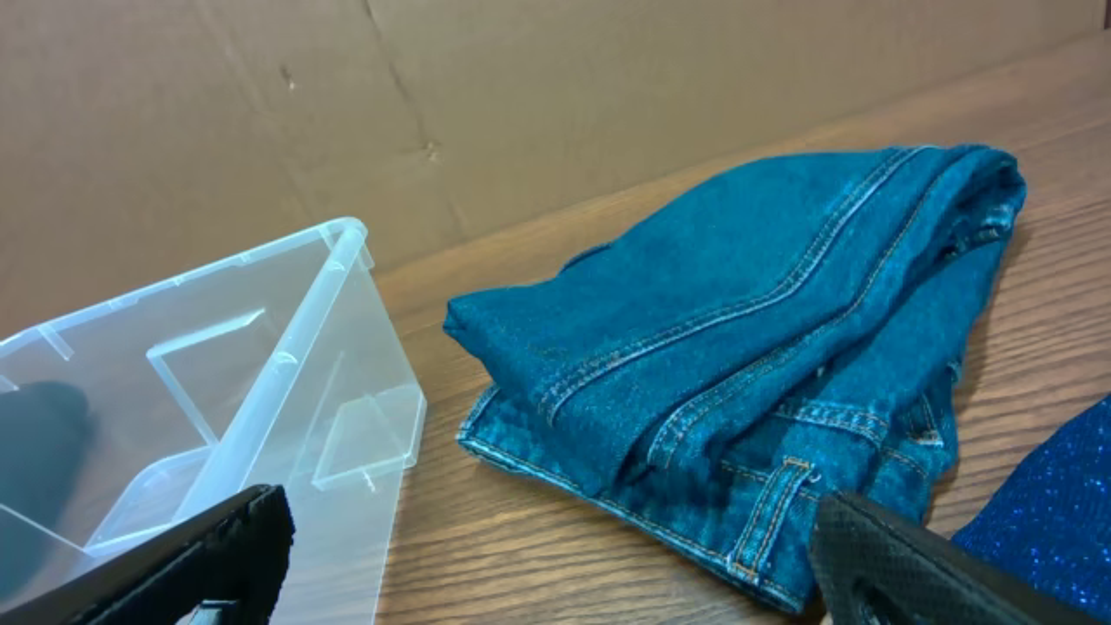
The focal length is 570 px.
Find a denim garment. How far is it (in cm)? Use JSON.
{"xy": [723, 367], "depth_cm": 24.8}
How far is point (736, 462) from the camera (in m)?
0.234
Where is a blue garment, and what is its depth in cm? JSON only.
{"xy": [1038, 532], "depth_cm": 18.4}
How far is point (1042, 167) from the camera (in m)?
0.393
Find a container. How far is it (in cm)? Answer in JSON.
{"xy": [226, 382], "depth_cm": 39.5}
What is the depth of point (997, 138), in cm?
44.3
